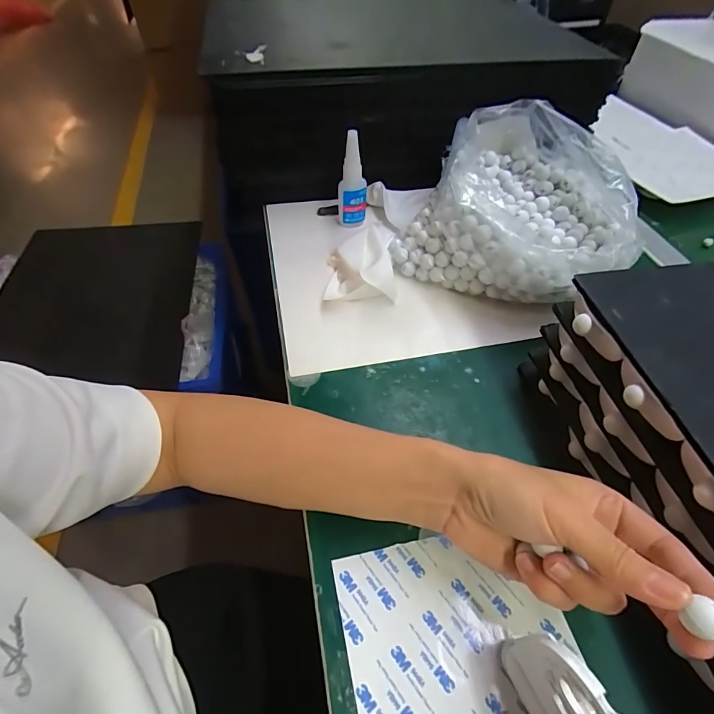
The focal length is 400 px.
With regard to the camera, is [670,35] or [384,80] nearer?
[384,80]

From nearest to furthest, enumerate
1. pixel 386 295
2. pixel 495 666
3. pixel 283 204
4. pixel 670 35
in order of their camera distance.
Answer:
pixel 495 666, pixel 386 295, pixel 283 204, pixel 670 35

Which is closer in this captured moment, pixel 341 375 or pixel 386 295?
pixel 341 375

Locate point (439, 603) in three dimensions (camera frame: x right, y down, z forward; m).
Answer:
(0.053, 0.158, 0.259)

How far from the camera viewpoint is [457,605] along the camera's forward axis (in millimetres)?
258

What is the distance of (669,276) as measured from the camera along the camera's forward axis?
0.976 ft

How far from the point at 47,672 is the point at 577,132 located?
1.988 feet

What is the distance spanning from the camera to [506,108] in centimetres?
49.3

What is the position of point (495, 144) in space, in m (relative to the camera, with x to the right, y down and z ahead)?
(0.180, -0.276, 0.527)

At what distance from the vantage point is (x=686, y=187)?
54.8 centimetres

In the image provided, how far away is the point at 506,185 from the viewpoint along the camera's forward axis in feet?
1.615

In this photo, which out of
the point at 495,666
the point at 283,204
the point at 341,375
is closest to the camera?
the point at 495,666

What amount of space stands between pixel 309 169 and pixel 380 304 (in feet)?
0.650

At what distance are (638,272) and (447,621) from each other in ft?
0.918

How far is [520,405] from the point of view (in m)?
0.358

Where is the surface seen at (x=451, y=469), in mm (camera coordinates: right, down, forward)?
(55, 66, 236)

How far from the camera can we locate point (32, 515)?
0.225 metres

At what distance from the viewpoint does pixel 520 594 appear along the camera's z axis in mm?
262

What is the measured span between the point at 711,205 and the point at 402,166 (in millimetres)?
445

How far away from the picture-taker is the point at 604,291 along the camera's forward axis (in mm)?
288

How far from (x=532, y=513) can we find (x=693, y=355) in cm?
15.0

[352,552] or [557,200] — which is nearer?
[352,552]

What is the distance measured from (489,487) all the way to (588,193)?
39.9 cm
